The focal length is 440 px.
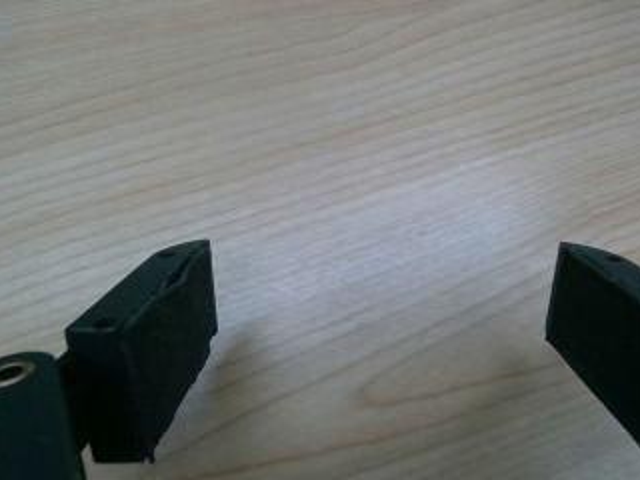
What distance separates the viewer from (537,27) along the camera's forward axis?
168mm

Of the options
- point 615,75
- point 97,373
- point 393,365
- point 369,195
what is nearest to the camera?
point 97,373

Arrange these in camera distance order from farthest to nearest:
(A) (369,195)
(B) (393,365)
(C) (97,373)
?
1. (A) (369,195)
2. (B) (393,365)
3. (C) (97,373)

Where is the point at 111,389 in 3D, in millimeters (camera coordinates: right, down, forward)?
(-31, 22, 66)

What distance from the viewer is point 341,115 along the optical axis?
14.8 cm

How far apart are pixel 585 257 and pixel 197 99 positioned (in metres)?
0.13

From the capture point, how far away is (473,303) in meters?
0.11

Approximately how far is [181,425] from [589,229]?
0.12m

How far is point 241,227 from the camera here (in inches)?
5.03

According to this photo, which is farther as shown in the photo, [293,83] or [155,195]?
[293,83]

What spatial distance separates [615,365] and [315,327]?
6.6cm

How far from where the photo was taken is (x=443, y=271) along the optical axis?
0.12m

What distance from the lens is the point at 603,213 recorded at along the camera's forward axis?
125 mm

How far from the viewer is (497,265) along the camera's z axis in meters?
0.12

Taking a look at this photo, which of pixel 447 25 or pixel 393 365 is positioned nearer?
pixel 393 365

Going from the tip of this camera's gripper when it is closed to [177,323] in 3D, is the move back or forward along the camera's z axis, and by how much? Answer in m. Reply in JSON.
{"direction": "back", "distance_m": 0.034}

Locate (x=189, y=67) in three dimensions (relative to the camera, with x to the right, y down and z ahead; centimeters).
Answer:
(-4.8, -6.4, 16.2)

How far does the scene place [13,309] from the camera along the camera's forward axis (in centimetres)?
11.8

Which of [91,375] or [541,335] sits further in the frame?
[541,335]

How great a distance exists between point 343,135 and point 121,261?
0.08m

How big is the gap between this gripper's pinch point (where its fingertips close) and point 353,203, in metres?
0.03

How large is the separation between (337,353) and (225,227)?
0.05m

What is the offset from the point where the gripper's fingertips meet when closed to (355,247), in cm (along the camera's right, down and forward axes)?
(-0.5, -0.6, 1.0)

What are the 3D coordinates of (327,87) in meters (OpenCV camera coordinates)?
(0.003, -0.055, 0.155)

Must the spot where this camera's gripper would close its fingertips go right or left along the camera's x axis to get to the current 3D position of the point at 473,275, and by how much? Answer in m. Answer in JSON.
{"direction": "right", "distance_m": 0.027}

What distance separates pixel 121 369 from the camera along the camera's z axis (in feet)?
0.21
